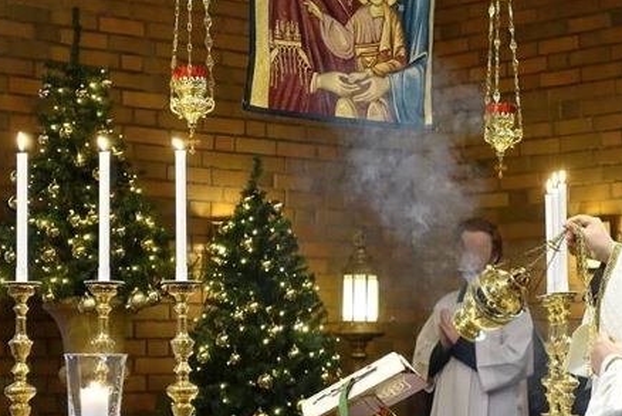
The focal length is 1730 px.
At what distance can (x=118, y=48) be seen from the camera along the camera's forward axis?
29.7ft

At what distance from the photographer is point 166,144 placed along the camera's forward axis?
9199mm

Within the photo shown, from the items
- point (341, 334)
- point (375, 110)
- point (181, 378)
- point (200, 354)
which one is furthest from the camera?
point (341, 334)

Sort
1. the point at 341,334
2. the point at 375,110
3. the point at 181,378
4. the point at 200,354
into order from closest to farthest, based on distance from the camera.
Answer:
1. the point at 181,378
2. the point at 375,110
3. the point at 200,354
4. the point at 341,334

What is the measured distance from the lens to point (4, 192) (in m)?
8.42

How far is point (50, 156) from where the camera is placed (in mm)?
7957

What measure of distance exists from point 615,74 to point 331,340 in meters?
2.72

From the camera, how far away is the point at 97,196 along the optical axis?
314 inches

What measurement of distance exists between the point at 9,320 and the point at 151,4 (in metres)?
1.92

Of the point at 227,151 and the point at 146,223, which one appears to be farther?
the point at 227,151

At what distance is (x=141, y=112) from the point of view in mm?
9106

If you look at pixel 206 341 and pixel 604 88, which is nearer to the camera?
pixel 206 341

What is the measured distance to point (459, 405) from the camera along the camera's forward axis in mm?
9084

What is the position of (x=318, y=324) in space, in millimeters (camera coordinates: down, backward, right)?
(572, -8522, 38)

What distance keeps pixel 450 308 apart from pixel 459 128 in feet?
6.78

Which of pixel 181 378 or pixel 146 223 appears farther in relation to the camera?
pixel 146 223

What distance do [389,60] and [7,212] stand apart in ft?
7.80

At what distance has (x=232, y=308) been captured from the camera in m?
8.34

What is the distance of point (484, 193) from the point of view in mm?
10818

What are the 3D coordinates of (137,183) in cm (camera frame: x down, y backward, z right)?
(-12, -860, -86)

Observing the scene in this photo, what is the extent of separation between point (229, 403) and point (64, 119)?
5.06 ft

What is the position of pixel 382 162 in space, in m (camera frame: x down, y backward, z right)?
(-0.28, -10.49, 0.43)

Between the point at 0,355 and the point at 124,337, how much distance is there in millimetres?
599
